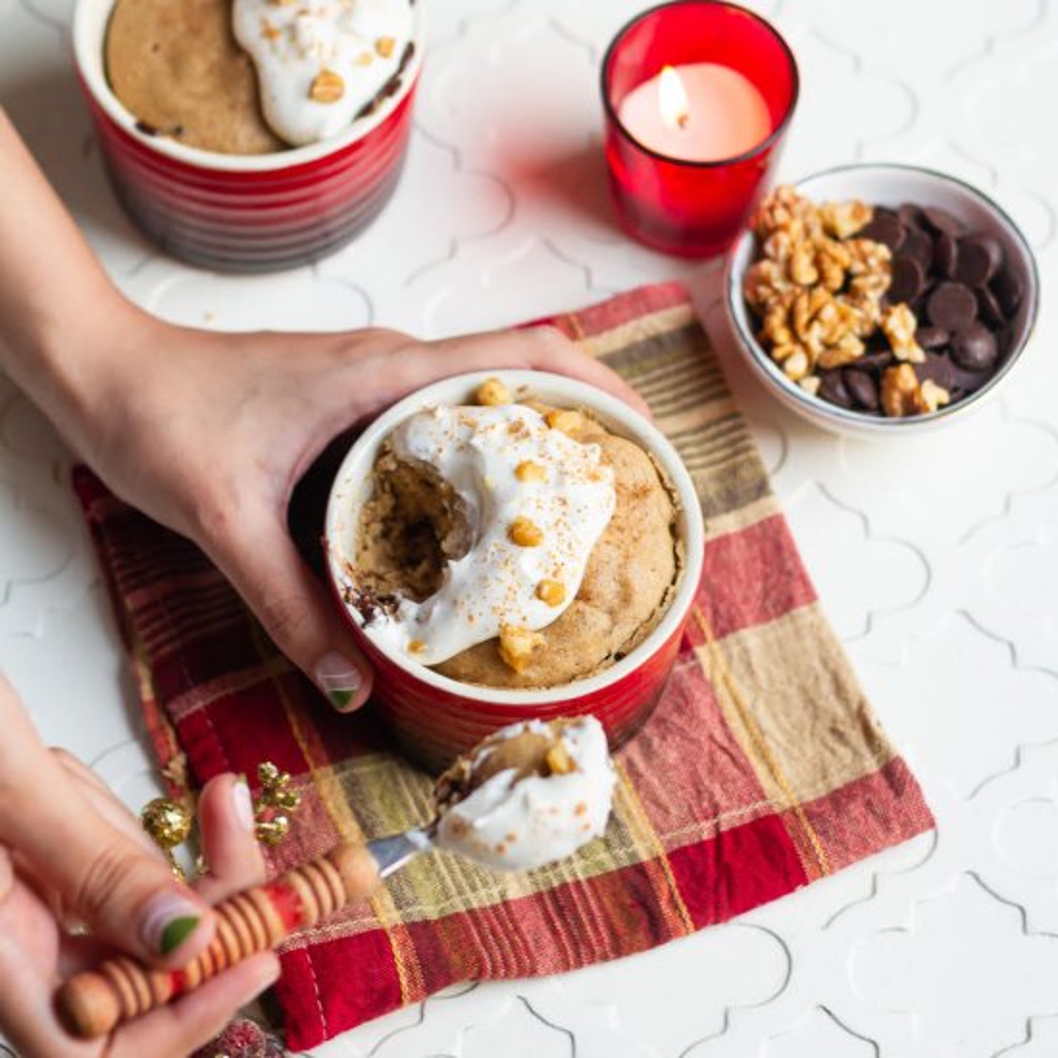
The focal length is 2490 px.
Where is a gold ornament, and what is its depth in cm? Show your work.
Location: (274, 803)
Endpoints: (272, 843), (274, 764)
Apparent size = sqrt((274 - 272)^2 + (843 - 764)^2) = 79 px
Real size: about 2.1 cm
Distance from the camera = focal length * real size / apparent size = 2490 * 2.1 / 79 = 66.2 cm
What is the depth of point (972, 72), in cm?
79.0
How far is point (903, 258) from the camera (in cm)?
72.4
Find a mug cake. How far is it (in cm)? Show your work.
Location: (512, 556)
Endpoints: (374, 699), (643, 422)
Apparent size = sqrt((643 - 374)^2 + (699 - 422)^2) = 386 px
Real size: about 9.7 cm
Distance from the camera = focal length * real size / apparent size = 2490 * 9.7 / 386 = 62.6 cm
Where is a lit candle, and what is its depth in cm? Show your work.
Location: (697, 112)
Endpoints: (620, 110), (770, 116)
Apparent size = sqrt((770 - 620)^2 + (116 - 110)^2) = 150 px
Real size: about 4.5 cm
Distance from the camera = focal length * real size / apparent size = 2490 * 4.5 / 150 = 74.7 cm
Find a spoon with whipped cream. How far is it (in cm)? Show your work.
Location: (470, 822)
Endpoints: (66, 1018), (608, 753)
Apparent size = sqrt((608 - 66)^2 + (1018 - 753)^2) = 603 px
Real size: about 13.7 cm
Distance from the camera = focal length * real size / apparent size = 2490 * 13.7 / 603 = 56.6 cm
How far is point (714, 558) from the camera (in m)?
0.709
